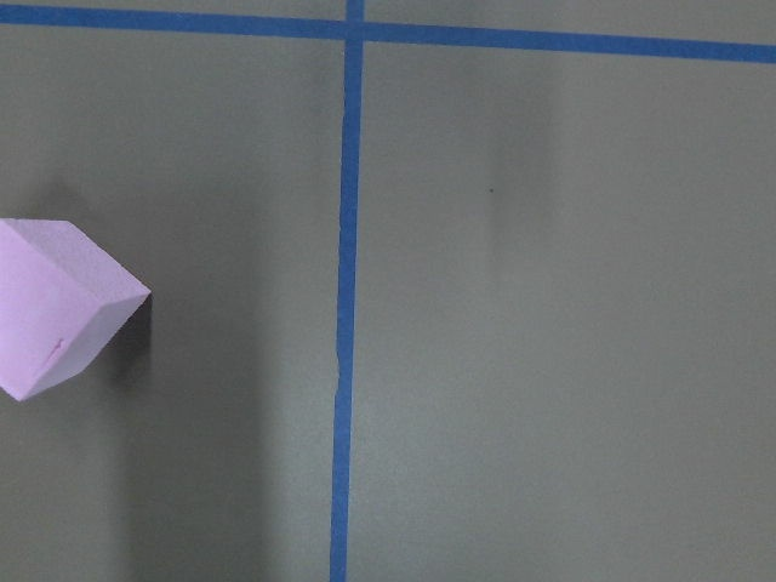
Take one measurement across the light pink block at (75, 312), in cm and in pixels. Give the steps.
Actual size ≈ 8.0 cm
Opposite edges: (75, 227), (75, 375)
Size in pixels = 375 - 227 = 148 px
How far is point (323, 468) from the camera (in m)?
0.33
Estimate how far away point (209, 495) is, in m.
0.33
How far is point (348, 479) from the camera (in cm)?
33.4
